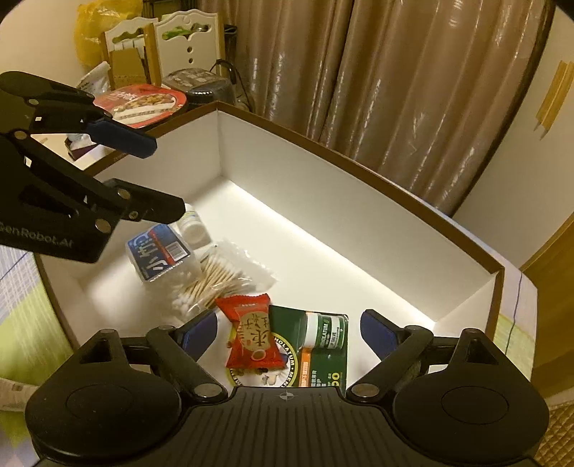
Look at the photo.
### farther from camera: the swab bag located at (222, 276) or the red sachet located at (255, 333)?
The swab bag is more distant.

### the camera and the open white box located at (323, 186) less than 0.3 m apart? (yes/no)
Yes

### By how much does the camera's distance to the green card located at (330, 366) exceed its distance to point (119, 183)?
My estimate is 0.120 m.

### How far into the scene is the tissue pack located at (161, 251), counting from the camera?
Approximately 0.230 m.

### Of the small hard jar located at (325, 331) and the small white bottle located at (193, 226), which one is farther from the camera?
That's the small white bottle.

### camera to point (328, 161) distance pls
I'd say 0.230 m.

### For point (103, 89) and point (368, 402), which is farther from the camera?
Point (103, 89), by depth.

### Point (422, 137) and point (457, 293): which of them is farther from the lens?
Point (422, 137) is the farther one.

